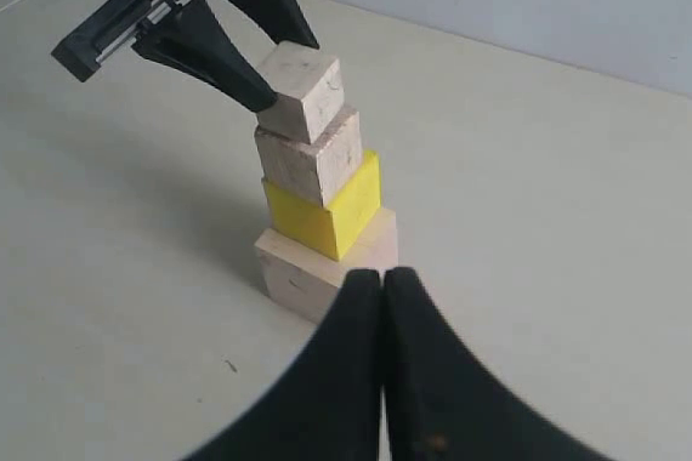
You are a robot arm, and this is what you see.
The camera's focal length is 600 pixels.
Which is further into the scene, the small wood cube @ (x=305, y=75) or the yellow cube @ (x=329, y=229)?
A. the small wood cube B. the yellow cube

B

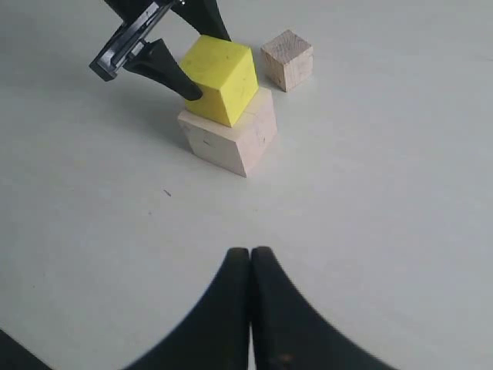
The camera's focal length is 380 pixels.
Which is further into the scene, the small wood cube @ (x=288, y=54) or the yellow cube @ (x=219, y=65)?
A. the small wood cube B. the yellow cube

A

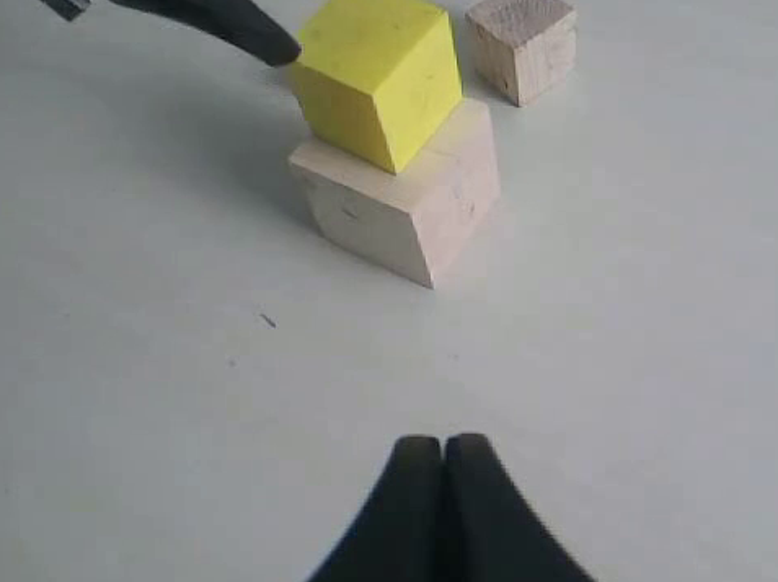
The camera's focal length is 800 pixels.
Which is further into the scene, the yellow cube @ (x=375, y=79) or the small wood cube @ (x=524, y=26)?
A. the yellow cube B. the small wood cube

B

